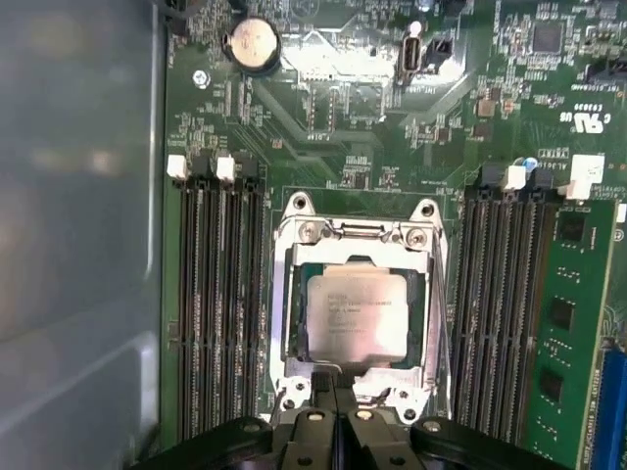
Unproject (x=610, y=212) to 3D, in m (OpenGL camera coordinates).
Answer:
(0.104, 0.009, -0.133)

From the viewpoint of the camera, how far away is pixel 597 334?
137 mm

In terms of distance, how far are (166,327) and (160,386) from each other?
30 millimetres

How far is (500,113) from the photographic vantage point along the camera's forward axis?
0.540ft

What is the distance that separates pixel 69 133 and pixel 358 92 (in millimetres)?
111

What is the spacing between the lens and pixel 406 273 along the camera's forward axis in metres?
0.17

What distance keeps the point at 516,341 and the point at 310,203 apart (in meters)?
0.11

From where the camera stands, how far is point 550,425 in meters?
0.15

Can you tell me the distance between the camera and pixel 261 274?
0.576 feet

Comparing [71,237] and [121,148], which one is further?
[121,148]

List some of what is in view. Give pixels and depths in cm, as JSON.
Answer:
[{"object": "green module", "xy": [573, 334], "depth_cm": 14.6}, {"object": "green motherboard", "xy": [353, 117], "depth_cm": 16.9}, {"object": "grey case wall", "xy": [79, 246], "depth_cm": 12.6}, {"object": "cpu cover", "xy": [355, 234], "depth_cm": 16.7}]

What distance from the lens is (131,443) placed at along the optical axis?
0.566 feet

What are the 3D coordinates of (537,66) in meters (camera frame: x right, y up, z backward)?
(0.095, 0.073, -0.162)

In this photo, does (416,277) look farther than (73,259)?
Yes

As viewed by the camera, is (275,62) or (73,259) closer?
(73,259)

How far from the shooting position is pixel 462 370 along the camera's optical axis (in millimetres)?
173

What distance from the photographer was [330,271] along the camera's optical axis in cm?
16.8

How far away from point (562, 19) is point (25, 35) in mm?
192
